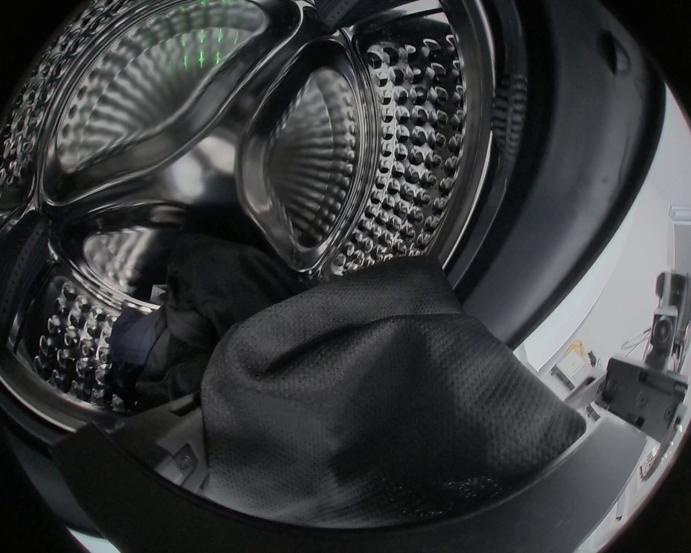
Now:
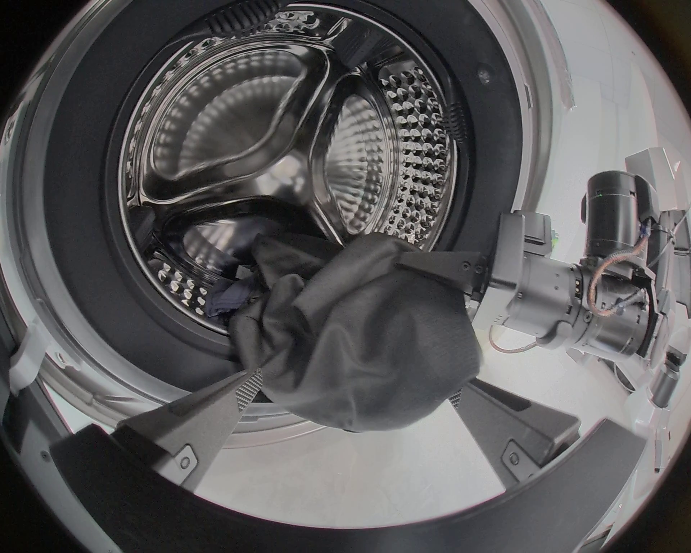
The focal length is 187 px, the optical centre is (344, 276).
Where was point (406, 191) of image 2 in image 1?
[378, 204]
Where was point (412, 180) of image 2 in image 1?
[388, 191]
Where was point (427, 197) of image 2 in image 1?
[404, 215]
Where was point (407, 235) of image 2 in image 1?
[373, 260]
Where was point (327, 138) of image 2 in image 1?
[276, 120]
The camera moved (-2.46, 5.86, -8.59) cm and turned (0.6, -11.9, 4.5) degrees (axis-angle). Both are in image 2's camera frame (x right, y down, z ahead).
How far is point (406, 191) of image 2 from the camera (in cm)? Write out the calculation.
Match in image 1: (378, 204)
Lens distortion: too large to triangulate
Estimated depth ~ 37.4 cm
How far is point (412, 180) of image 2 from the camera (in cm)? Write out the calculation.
Match in image 1: (388, 191)
Lens distortion: too large to triangulate
Estimated depth ~ 35.0 cm
